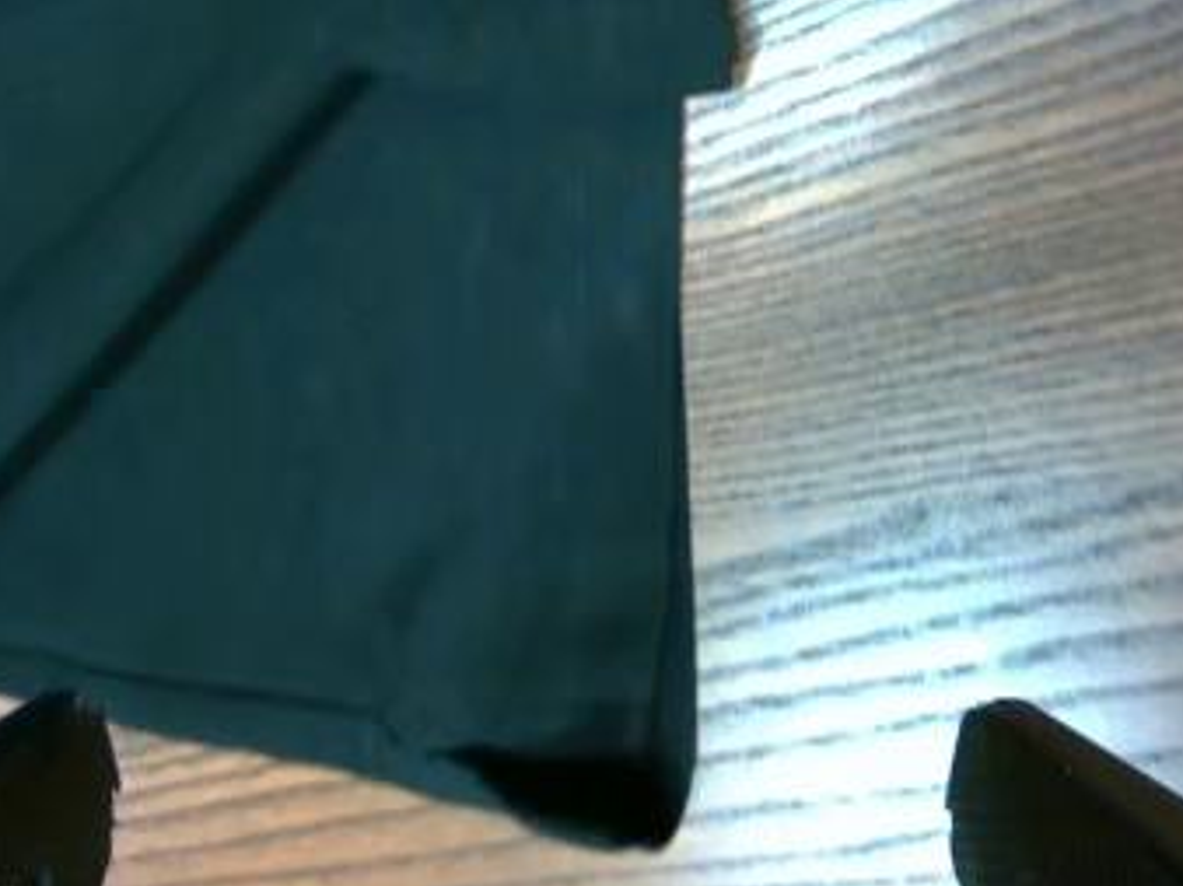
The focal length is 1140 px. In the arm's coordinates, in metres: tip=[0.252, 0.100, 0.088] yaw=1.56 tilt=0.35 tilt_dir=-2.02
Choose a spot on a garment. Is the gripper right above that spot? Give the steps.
Garment: at (61, 78)
Going straight down, the gripper lands at: (721, 394)
Gap right in the picture: about -0.124 m
Gap up in the picture: about 0.048 m
Picture right, in the arm's axes = (cos(yaw), sin(yaw)) = (cos(1.56), sin(1.56)) = (0.011, 1.000)
Picture up, in the arm's axes = (-sin(yaw), cos(yaw)) = (-1.000, 0.011)
Move = gap right * picture right + gap up * picture up = -0.124 * (0.011, 1.000) + 0.048 * (-1.000, 0.011) = (-0.049, -0.123) m
Goal = tip + move = (0.252, 0.100) + (-0.049, -0.123) = (0.203, -0.023) m
Length of the move = sqrt((-0.049)^2 + (-0.123)^2) = 0.132 m
Lined up (within 0.02 m)? 0.132 >= 0.02, so no
